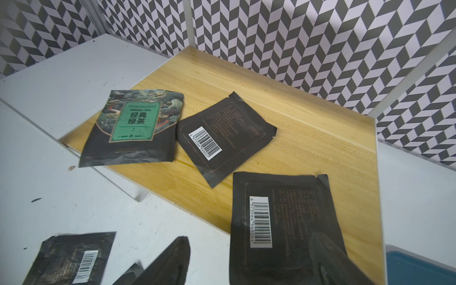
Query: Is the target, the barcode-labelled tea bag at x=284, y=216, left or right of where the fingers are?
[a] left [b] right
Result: [b]
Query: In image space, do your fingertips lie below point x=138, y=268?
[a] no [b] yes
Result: [a]
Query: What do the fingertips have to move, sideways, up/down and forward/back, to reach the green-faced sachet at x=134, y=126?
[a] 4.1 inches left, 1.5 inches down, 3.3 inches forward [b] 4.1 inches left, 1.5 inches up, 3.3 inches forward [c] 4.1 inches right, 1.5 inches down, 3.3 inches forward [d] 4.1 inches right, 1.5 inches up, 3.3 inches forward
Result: [b]
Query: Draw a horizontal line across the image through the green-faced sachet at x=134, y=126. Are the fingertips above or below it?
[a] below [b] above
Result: [a]
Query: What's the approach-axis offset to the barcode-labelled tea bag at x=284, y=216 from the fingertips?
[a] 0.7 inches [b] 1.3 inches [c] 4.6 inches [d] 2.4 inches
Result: [b]
